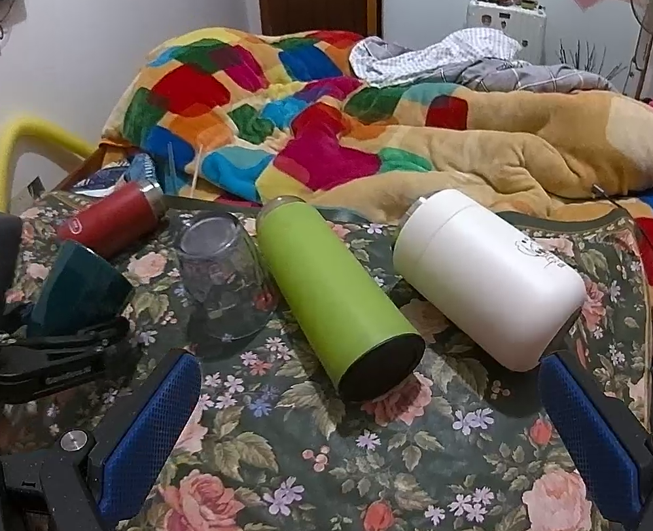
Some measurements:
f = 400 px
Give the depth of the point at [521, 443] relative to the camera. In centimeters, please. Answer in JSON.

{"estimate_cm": 23.1}

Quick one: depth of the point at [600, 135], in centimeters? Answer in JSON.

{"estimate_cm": 50.5}

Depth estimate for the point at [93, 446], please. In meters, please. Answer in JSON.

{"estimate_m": 0.075}

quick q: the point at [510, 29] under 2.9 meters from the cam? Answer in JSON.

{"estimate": true}

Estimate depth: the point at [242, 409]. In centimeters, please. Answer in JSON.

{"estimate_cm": 27.7}

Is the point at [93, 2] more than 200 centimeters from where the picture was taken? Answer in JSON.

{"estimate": false}

